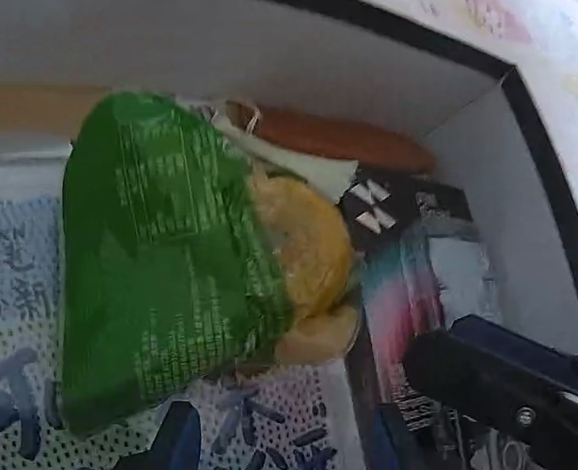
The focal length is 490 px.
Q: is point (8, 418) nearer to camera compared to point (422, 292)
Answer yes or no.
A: yes
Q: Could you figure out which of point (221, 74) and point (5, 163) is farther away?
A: Point (221, 74) is the farther one.
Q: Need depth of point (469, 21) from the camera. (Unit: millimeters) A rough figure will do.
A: 434 mm from the camera.
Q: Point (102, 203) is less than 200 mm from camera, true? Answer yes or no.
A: yes
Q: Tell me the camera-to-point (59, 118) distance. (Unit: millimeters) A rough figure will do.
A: Somewhere near 180 mm.
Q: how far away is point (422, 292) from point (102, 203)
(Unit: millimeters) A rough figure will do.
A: They're about 154 mm apart.
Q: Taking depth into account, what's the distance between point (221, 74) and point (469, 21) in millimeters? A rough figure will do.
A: Close to 348 mm.
